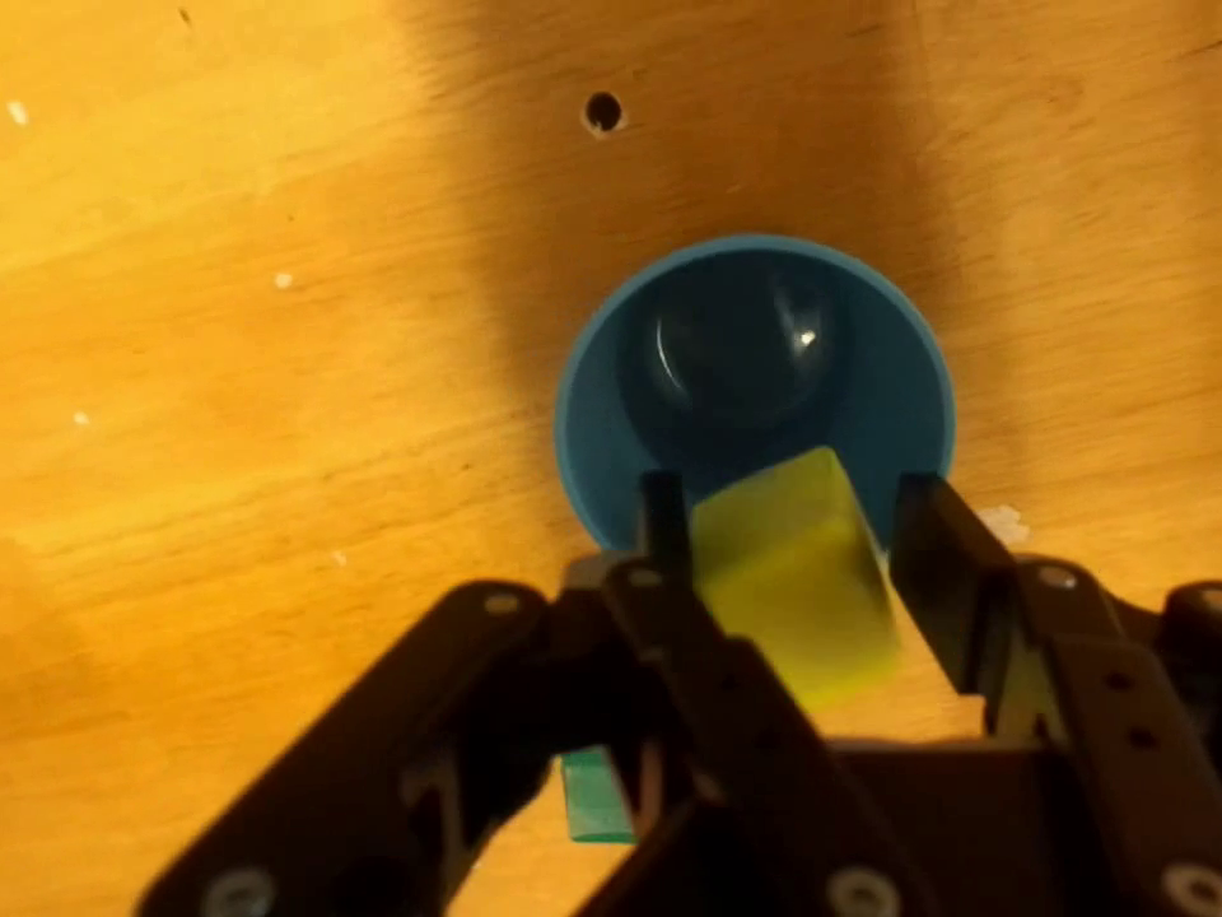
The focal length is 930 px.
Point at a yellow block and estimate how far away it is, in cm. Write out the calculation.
Pixel: (796, 587)
Edge pixels: (748, 477), (839, 700)
Span in the image = √((839 − 748)² + (700 − 477)²) = 241 px
Actual span ≈ 4.2 cm
Distance from the camera = focal length × actual span ÷ span in the image = 930 × 4.2 ÷ 241 = 16.2 cm
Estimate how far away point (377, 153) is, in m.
0.260
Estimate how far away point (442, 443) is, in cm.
28.9
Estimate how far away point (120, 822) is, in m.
0.362
